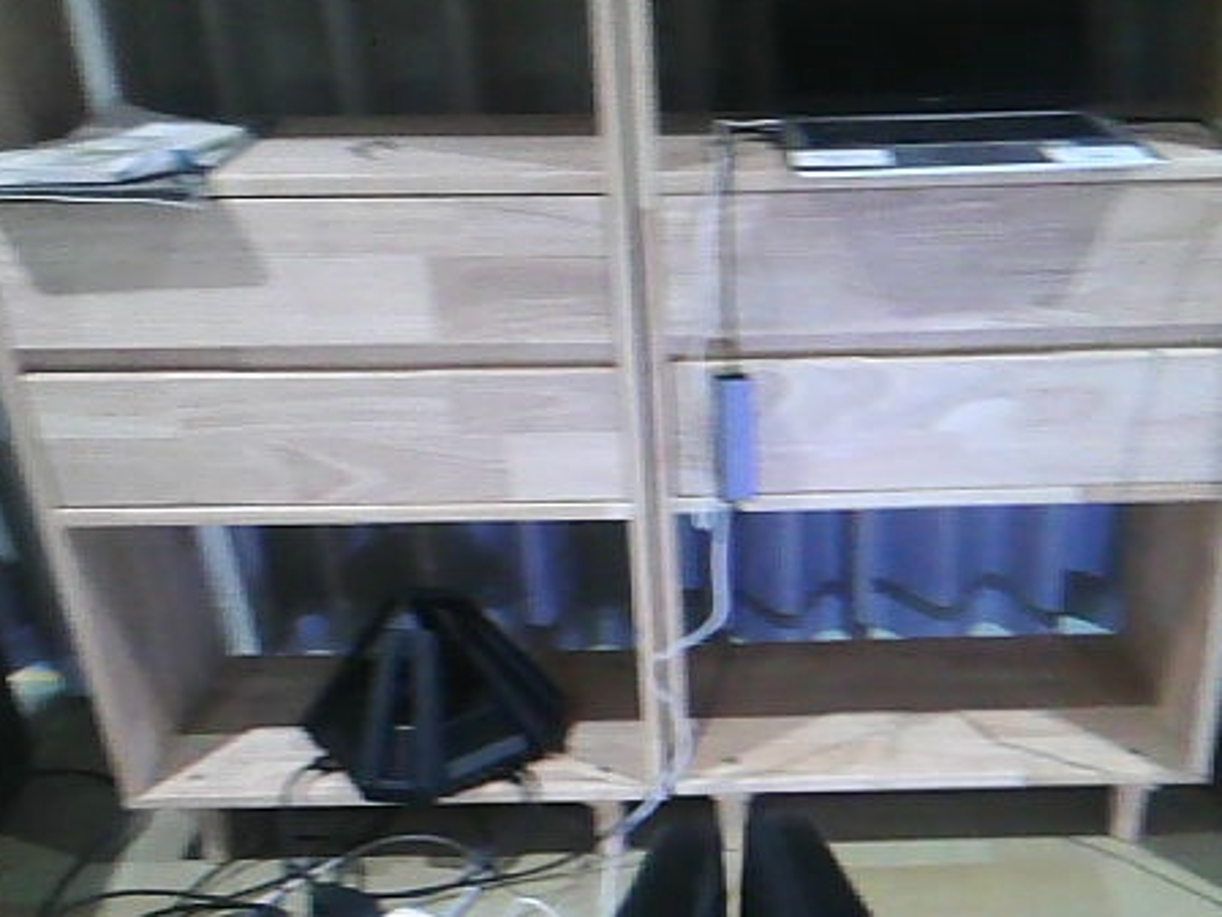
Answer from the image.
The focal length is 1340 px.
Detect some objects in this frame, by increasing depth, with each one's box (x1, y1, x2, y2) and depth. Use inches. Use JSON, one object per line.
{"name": "black cable", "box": [710, 122, 740, 365], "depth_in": 47.4}
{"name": "black bag", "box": [302, 590, 569, 803], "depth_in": 56.1}
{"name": "blue curtain", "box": [231, 522, 634, 653], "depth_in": 67.1}
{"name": "blue curtain", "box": [680, 506, 1119, 642], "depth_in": 68.6}

